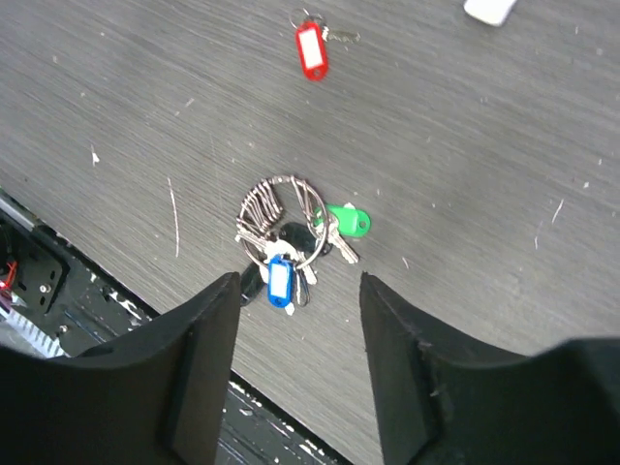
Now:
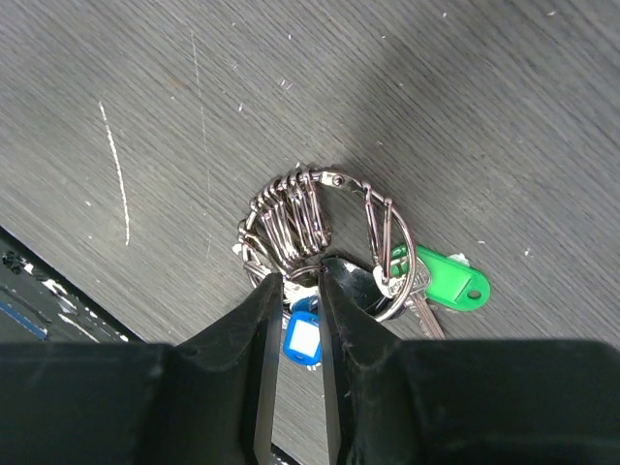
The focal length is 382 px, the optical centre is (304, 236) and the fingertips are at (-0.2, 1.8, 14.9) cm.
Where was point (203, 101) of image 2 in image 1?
[216, 162]
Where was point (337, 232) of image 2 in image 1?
[286, 209]
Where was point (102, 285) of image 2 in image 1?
[159, 293]
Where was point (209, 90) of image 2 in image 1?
[219, 156]
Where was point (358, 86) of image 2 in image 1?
[282, 137]
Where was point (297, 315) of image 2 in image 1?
[272, 261]
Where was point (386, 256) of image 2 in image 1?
[310, 212]
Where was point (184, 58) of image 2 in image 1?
[207, 146]
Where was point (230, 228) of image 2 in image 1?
[232, 226]
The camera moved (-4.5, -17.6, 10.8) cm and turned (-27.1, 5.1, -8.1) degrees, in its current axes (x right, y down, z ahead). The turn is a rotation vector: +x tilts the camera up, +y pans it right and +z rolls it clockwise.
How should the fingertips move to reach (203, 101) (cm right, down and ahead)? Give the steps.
Match in image 1: (216, 162)
Lens distortion: small
Without the rotation = (216, 162) rotated by (27.1, -5.1, 8.1) degrees = (181, -89)
Disparity in y = -89 − 101 = -190 px
Pixels from centre = -89 − 236 = -325 px
Depth = (focal length × move down − pixels from centre × move ahead) ÷ disparity = (382 × (-17.6) − (-325) × 10.8) ÷ (-190) = (-6723.2 − (-3510)) ÷ (-190) = -3213.2 ÷ (-190) = 16.9 cm
Right of the camera = (x − centre x) × depth ÷ focal length = (203 − 304) × 16.9 ÷ 382 = -4.5 cm
Down from the camera = (y − centre y) × depth ÷ focal length = (101 − 236) × 16.9 ÷ 382 = -6.0 cm
Offset = (right, down, depth) − fingertips = (-4.5, -6.0, 16.9) − (-0.2, 1.8, 14.9) = (-4.3, -7.8, 2.0) cm
Between the fingers? no
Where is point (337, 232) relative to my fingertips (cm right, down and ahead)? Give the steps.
Match in image 1: (286, 209)
Lens distortion: small
Without the rotation = (286, 209) rotated by (27.1, -5.1, 8.1) degrees = (264, -1)
Disparity in y = -1 − 232 = -233 px
Pixels from centre = -1 − 236 = -237 px
Depth = (focal length × move down − pixels from centre × move ahead) ÷ disparity = (382 × (-17.6) − (-237) × 10.8) ÷ (-233) = (-6723.2 − (-2559.6)) ÷ (-233) = -4163.6 ÷ (-233) = 17.9 cm
Right of the camera = (x − centre x) × depth ÷ focal length = (337 − 304) × 17.9 ÷ 382 = 1.5 cm
Down from the camera = (y − centre y) × depth ÷ focal length = (232 − 236) × 17.9 ÷ 382 = -0.2 cm
Offset = (right, down, depth) − fingertips = (1.5, -0.2, 17.9) − (-0.2, 1.8, 14.9) = (1.7, -2.0, 3.0) cm
Between the fingers? no
